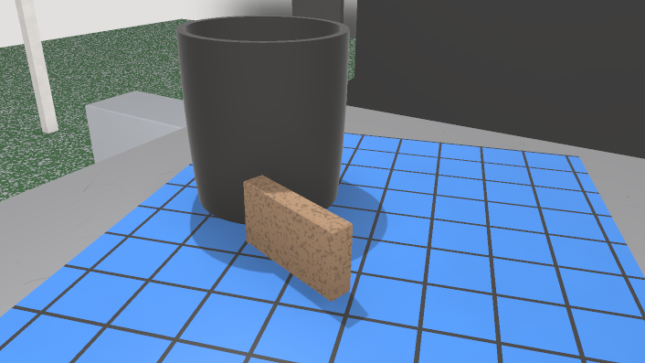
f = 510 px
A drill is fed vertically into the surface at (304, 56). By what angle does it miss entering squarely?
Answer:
90 deg
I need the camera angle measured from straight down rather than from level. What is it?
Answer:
64 deg
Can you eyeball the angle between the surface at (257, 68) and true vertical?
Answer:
0 deg
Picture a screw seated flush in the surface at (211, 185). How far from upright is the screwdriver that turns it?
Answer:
86 deg
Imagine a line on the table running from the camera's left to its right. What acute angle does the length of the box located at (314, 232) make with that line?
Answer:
48 deg
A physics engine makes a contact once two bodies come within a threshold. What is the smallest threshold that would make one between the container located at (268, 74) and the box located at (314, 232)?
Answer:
0.3 inches
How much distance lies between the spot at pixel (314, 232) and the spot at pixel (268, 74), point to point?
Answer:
3.5 inches
